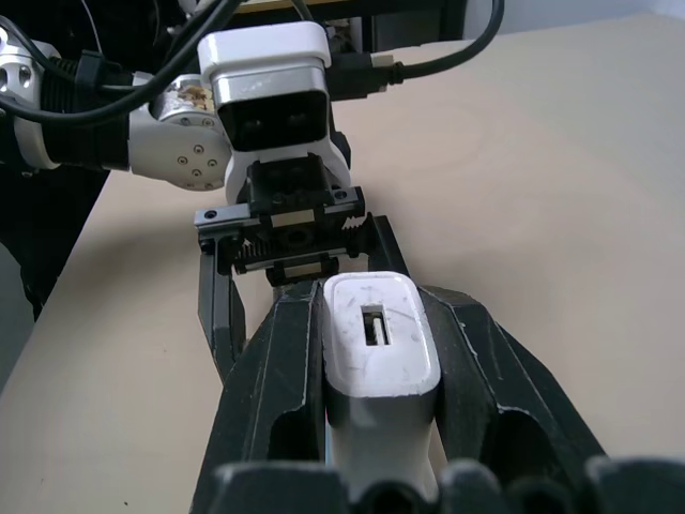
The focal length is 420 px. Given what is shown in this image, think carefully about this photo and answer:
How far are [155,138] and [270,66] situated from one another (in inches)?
4.73

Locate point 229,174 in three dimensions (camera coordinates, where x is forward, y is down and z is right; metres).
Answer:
(0.198, -0.039, -0.050)

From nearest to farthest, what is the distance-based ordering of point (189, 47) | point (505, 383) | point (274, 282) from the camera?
1. point (505, 383)
2. point (189, 47)
3. point (274, 282)

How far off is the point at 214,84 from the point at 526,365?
13.2 centimetres

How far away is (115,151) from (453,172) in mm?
237

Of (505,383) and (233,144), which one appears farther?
(233,144)

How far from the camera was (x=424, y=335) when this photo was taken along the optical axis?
8.3 centimetres

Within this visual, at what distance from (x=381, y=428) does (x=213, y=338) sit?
0.297ft

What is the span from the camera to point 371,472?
86 mm

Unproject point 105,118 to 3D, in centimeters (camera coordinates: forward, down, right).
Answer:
(15.5, -5.1, -8.6)

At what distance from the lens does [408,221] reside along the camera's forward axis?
288mm

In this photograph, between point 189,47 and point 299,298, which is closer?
point 299,298

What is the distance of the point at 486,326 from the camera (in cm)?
7.2

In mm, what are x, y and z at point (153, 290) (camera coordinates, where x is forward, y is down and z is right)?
(263, 21, -114)

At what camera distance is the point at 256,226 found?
0.18 m

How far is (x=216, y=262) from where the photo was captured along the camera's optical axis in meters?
0.18

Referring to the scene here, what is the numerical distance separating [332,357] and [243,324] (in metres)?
0.11

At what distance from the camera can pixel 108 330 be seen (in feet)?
0.79

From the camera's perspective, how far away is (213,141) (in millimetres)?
240

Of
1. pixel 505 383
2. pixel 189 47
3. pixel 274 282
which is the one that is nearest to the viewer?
pixel 505 383

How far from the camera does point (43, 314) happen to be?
0.25 metres

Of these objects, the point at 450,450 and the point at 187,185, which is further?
the point at 187,185
